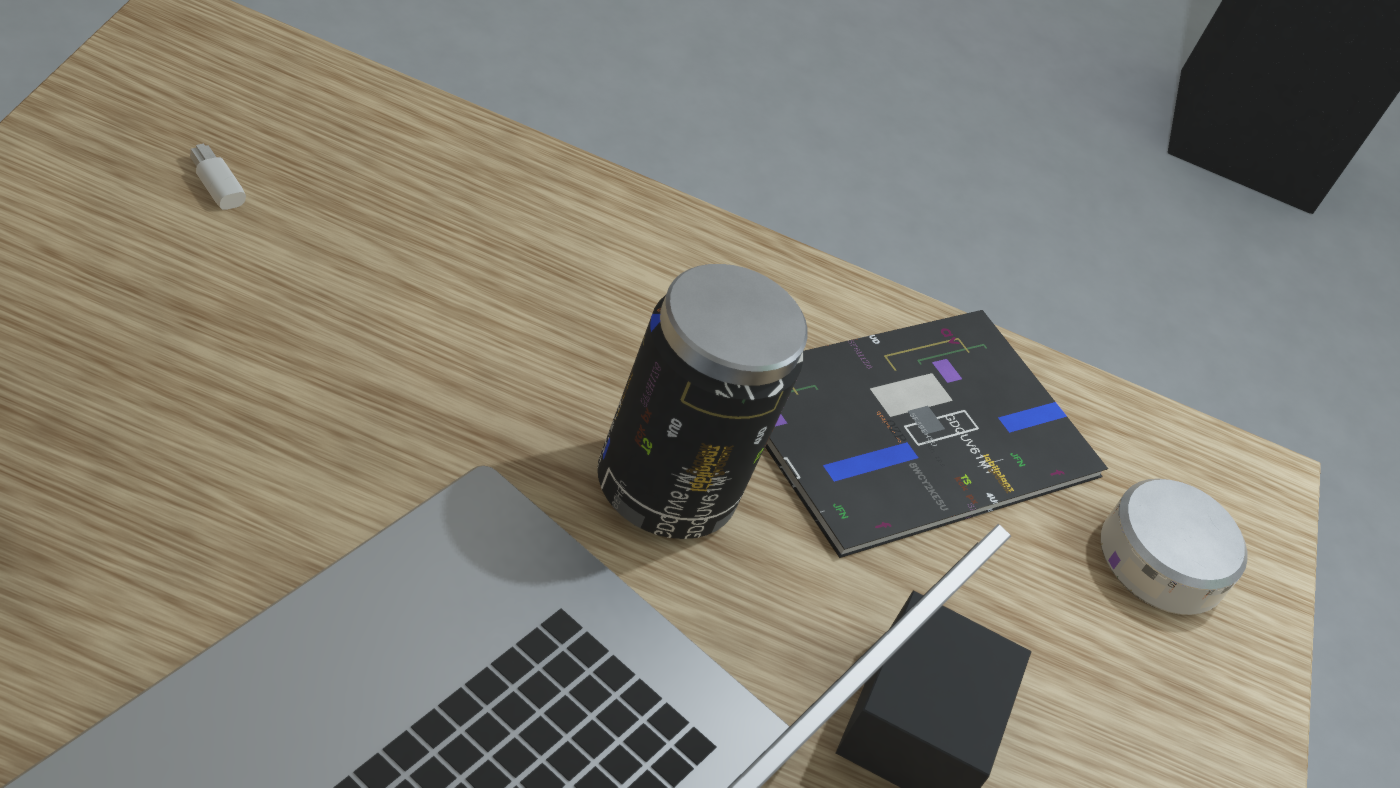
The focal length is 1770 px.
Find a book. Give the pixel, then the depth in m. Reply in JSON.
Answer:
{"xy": [922, 433], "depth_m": 1.111}

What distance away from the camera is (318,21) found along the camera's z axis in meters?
2.209

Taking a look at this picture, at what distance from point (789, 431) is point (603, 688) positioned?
23.6 cm

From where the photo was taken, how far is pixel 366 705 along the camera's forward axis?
0.867 m

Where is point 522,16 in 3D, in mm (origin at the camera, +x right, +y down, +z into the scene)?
(-235, -499, 2336)

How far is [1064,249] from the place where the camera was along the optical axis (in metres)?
2.324

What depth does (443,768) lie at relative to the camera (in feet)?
2.804

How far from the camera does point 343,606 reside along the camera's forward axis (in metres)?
0.902

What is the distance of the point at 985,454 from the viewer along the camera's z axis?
3.655ft

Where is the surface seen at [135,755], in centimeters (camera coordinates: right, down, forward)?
(-26.1, 16.7, 81.6)

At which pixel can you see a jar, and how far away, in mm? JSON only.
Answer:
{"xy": [702, 400], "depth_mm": 920}

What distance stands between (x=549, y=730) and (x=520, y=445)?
198 mm

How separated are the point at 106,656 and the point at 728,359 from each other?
339mm

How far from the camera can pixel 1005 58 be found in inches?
102.30

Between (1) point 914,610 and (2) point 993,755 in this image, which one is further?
(2) point 993,755

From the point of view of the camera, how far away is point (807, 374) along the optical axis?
1.118 m

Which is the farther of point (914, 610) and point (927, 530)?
point (927, 530)

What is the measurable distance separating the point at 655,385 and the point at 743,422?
0.050m

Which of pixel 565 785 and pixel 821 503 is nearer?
pixel 565 785
